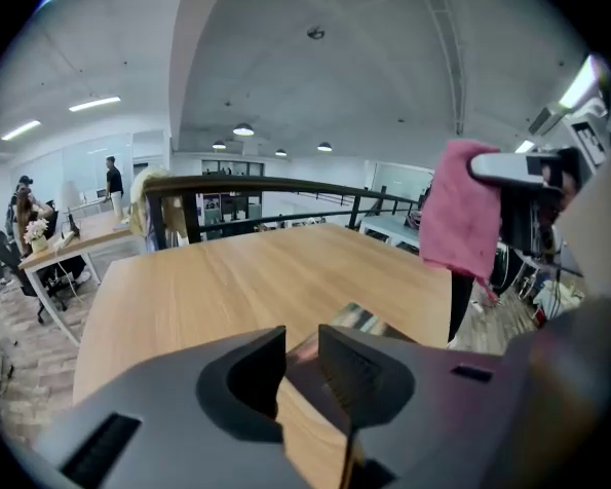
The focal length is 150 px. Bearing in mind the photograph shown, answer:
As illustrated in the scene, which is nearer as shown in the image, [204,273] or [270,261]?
[204,273]

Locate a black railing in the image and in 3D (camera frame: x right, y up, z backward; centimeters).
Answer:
(267, 186), at (-19.8, 30.8, -77.7)

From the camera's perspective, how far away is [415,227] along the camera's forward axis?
1311 mm

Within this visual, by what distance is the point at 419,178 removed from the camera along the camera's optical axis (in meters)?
4.136

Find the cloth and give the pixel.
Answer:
[462, 218]

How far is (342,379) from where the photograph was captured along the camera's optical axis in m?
0.076

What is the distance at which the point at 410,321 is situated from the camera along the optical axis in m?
0.310

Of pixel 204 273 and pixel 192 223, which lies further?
pixel 192 223

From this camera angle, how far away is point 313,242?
684 millimetres

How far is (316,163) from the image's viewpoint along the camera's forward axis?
19.274 feet

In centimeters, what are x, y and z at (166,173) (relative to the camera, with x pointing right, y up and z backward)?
(-58.4, 31.1, -48.6)

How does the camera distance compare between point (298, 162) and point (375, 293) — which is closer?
point (375, 293)

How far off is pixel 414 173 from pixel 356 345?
19.287 ft

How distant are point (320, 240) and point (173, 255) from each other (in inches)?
23.73

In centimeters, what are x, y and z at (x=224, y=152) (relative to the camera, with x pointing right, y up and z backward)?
(-306.0, 355.7, -501.2)

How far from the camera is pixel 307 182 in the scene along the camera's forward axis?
3.109 ft

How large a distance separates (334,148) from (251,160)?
3334 millimetres

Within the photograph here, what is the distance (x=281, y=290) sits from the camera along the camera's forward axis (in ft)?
1.217

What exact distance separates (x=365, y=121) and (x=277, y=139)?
344.2cm
